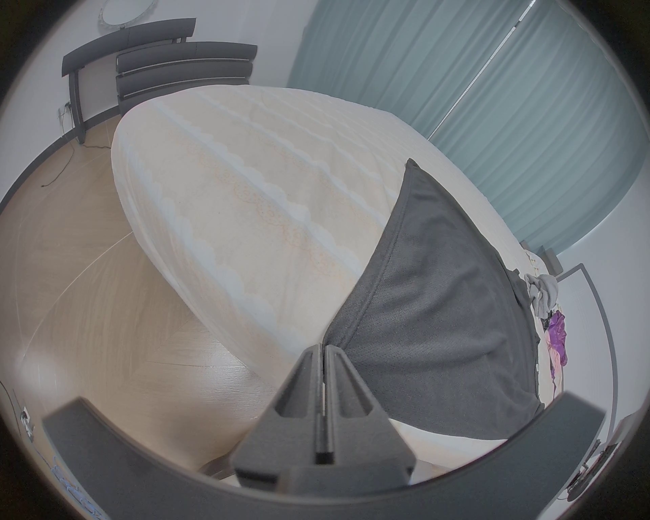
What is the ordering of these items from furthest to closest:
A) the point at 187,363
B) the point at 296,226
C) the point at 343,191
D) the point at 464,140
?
the point at 464,140
the point at 187,363
the point at 343,191
the point at 296,226

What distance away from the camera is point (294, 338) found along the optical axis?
104 mm

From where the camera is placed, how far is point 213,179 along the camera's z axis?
0.415 feet

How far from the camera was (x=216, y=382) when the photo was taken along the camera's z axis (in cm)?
34.7

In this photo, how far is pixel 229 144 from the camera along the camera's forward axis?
152 mm

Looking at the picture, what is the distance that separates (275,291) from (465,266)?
10.42 inches

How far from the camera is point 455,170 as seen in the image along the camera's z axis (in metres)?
0.73

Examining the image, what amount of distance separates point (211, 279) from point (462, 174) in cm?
131.9

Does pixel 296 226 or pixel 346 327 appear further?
pixel 296 226

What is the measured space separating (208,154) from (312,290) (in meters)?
0.16

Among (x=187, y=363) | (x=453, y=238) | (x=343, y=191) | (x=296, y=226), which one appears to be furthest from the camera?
(x=187, y=363)

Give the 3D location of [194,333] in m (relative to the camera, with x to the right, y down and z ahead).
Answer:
(-0.346, 0.197, 0.379)

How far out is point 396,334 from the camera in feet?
0.43

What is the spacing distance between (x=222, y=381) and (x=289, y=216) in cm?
47.1

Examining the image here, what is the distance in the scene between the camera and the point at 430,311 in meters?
0.15

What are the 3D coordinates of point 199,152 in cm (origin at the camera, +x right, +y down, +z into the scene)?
(-12.3, -10.6, 13.4)

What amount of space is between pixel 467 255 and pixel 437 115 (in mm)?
1542

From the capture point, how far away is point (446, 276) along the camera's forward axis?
0.19m

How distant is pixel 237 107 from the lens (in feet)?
0.67

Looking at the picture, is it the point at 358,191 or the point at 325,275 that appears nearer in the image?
the point at 325,275

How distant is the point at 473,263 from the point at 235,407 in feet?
2.00

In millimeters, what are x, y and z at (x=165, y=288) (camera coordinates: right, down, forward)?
(-460, 84, 395)

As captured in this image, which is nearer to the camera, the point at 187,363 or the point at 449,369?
the point at 449,369
